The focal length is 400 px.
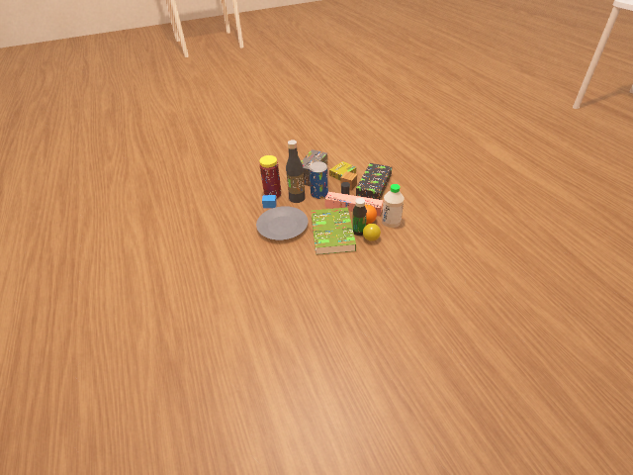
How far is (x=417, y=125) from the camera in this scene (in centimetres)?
187.5

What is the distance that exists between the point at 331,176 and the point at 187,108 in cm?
99.4

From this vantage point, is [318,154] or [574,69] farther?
[574,69]

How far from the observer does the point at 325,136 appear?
1.834m

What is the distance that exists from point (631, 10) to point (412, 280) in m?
1.454

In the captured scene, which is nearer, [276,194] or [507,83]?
[276,194]

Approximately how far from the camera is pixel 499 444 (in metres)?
0.844

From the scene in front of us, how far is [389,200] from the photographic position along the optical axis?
129.4cm

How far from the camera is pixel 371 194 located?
1459mm

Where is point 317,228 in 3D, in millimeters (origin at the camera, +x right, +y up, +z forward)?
(5, 31, 1324)

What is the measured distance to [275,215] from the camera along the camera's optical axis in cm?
141.8

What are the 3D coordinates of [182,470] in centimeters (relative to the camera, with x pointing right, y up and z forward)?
(-27.6, -47.9, 83.2)

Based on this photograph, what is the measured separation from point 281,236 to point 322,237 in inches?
5.71

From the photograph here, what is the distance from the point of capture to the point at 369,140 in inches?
70.56

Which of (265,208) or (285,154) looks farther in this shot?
(285,154)

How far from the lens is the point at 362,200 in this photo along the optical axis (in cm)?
126.6

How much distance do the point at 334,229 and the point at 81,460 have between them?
2.881 ft
